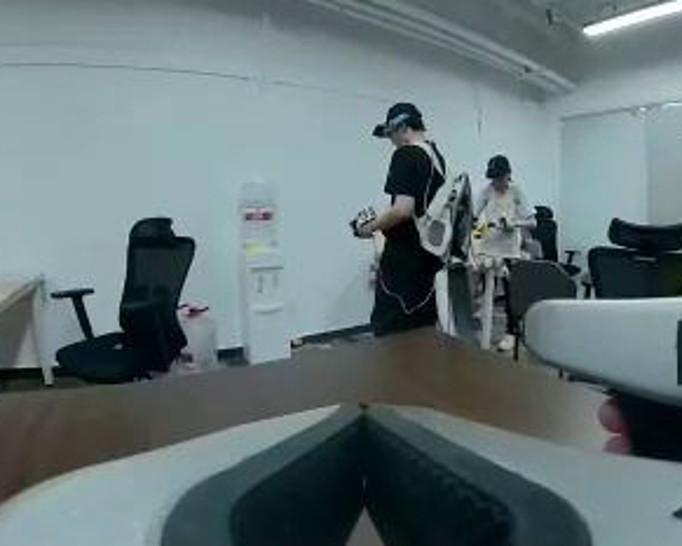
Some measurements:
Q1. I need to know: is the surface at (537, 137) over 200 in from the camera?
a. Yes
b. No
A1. b

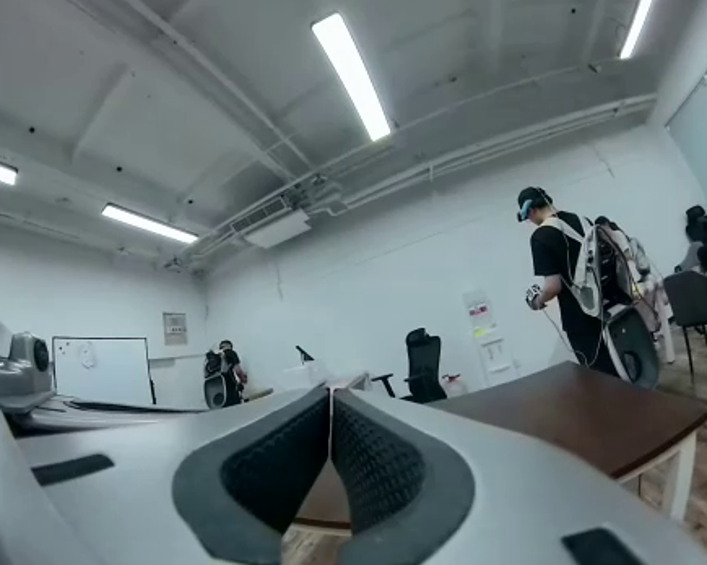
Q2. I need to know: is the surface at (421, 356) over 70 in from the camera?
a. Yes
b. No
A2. a

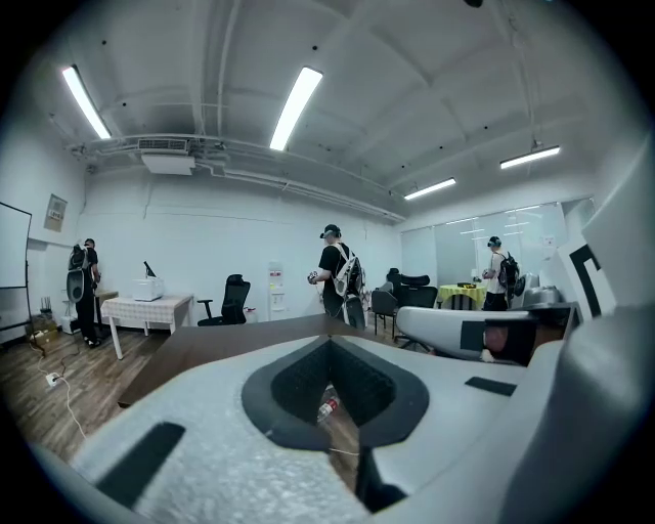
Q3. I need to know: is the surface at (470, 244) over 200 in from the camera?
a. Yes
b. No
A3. b

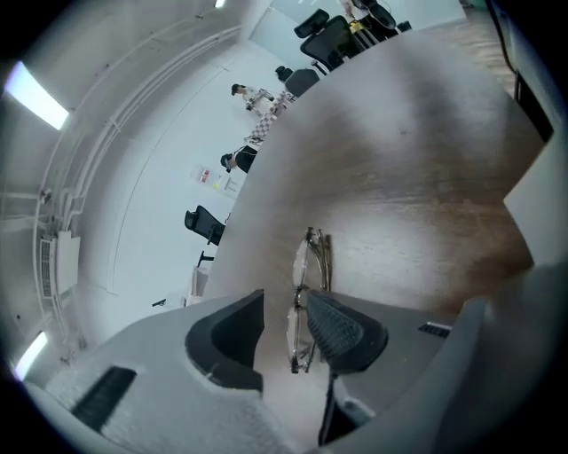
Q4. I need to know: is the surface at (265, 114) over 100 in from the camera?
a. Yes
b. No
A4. b

